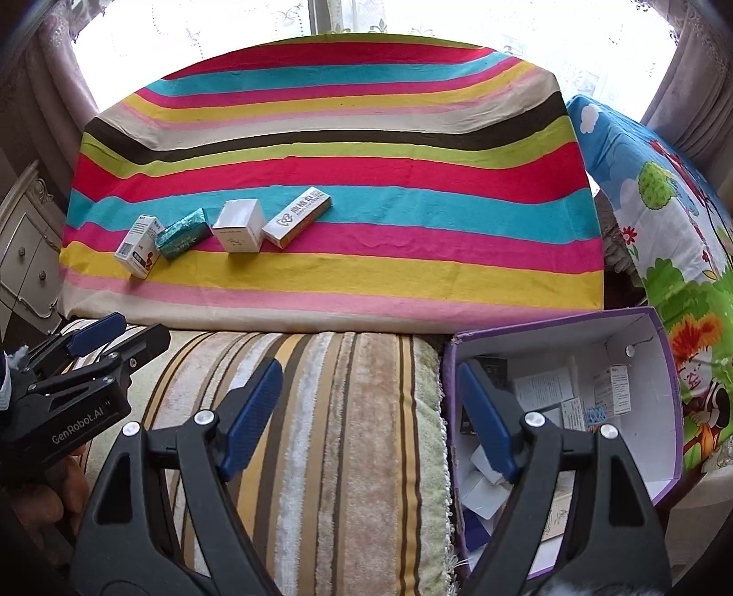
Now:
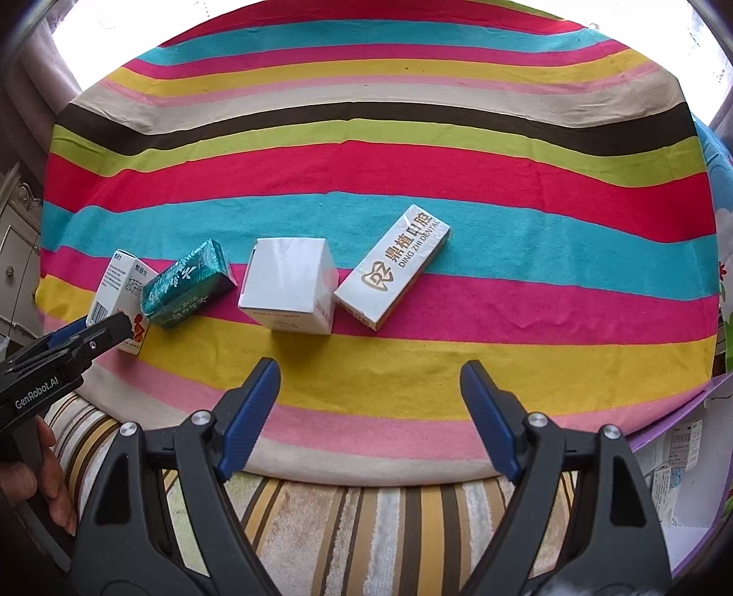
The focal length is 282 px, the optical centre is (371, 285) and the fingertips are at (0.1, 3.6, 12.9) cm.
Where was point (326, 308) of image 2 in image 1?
[257, 236]
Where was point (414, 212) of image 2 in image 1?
[311, 190]
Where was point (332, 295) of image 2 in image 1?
[261, 230]
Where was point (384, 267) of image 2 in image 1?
[288, 215]
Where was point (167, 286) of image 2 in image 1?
[173, 231]
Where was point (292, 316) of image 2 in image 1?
[237, 232]
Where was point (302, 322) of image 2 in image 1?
[242, 237]
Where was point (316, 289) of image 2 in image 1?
[249, 221]
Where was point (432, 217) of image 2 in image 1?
[321, 191]
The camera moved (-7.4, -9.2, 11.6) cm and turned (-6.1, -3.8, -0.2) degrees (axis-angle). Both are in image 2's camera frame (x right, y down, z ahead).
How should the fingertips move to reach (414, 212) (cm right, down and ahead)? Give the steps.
Same point in image 1: (311, 190)
Lens distortion: too large to triangulate
Estimated depth ≈ 17.2 cm
Right of the camera ≈ 2.7 cm
Down from the camera ≈ -4.6 cm
Offset = (right, down, depth) − fingertips = (2.7, -4.6, 17.2) − (0.1, 3.6, 12.9) = (2.6, -8.2, 4.3) cm
Between the fingers? no
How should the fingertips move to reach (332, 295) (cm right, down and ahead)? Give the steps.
Same point in image 1: (261, 230)
Lens distortion: small
Without the rotation = (261, 230) rotated by (6.1, 3.8, 0.2) degrees = (280, 199)
Shift in y = 199 − 295 = -96 px
Pixels from centre = 199 − 285 = -86 px
Depth = (focal length × move down − pixels from centre × move ahead) / shift = (282 × (-9.2) − (-86) × 11.6) / (-96) = (-2594.4 − (-997.6)) / (-96) = -1596.8 / (-96) = 16.6 cm
Right of the camera = (x − centre x) × depth / focal length = (332 − 371) × 16.6 / 282 = -2.3 cm
Down from the camera = (y − centre y) × depth / focal length = (295 − 285) × 16.6 / 282 = 0.6 cm
Offset = (right, down, depth) − fingertips = (-2.3, 0.6, 16.6) − (0.1, 3.6, 12.9) = (-2.4, -3.0, 3.7) cm
Between the fingers? no
